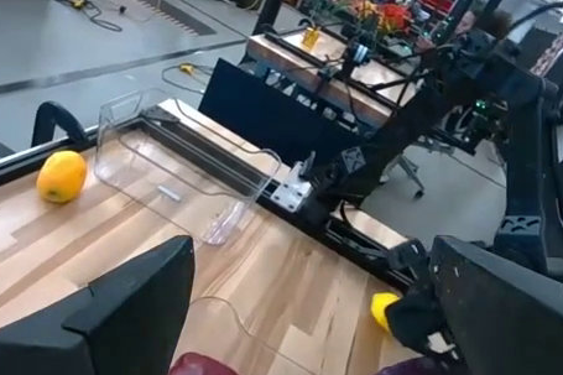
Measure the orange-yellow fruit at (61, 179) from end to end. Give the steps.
Actual span ≈ 6.7 cm
Endpoints: (61, 151), (61, 202)
Span in the image = 202 - 151 = 51 px
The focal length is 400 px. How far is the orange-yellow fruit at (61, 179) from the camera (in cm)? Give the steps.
Distance = focal length · actual span / span in the image = 400 · 6.7 / 51 = 52.5 cm
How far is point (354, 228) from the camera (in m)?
0.752
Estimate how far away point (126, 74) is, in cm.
275.4
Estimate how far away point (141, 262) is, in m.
0.086
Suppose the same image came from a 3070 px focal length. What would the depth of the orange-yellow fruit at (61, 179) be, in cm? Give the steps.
Distance = focal length · actual span / span in the image = 3070 · 6.7 / 51 = 403.3 cm
